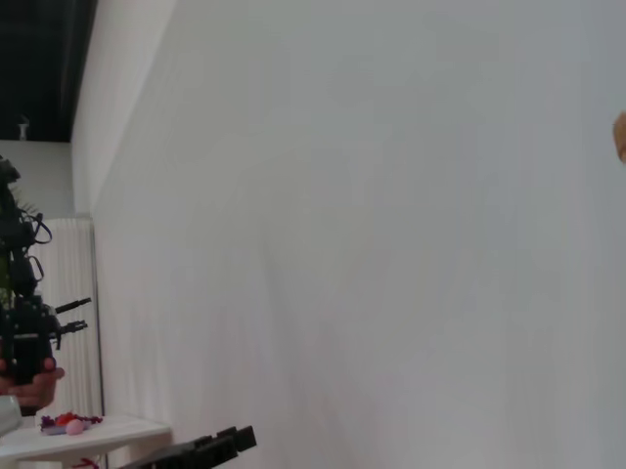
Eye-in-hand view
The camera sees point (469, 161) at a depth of 0.64m.
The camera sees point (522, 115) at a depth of 0.57m.
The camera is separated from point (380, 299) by 0.78m.
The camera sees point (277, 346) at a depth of 1.07m.
